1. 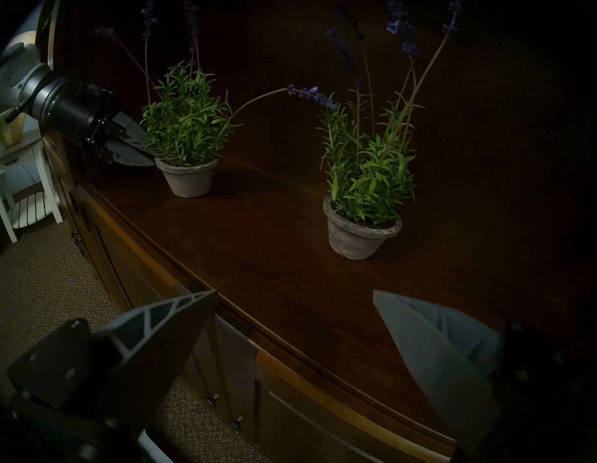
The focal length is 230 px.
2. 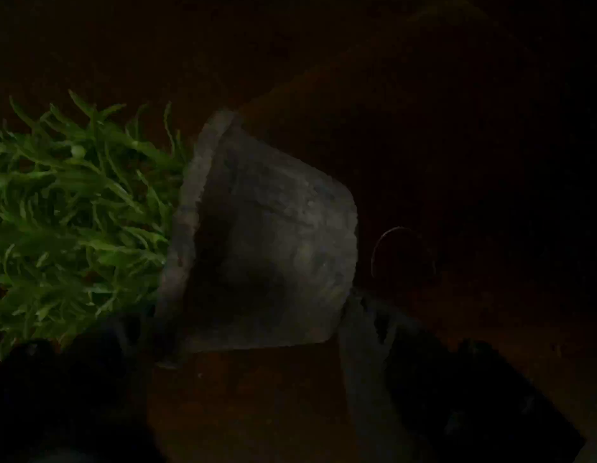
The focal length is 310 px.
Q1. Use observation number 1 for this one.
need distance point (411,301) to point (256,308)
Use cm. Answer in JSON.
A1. {"result_cm": 16.9}

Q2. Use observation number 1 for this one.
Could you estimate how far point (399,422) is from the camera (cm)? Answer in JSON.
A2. {"result_cm": 16.2}

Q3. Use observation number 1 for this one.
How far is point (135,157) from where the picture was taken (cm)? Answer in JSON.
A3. {"result_cm": 34.0}

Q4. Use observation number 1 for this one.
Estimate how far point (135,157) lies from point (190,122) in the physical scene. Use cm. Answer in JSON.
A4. {"result_cm": 12.1}

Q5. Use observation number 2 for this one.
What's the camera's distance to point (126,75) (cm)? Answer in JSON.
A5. {"result_cm": 22.1}

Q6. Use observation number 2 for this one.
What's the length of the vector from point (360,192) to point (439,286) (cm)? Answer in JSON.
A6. {"result_cm": 6.3}

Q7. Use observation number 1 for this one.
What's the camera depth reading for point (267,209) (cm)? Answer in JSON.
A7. {"result_cm": 37.5}

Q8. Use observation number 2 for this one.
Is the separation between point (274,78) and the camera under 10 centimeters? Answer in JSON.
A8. {"result": false}

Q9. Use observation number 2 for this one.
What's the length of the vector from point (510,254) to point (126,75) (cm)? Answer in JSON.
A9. {"result_cm": 28.0}

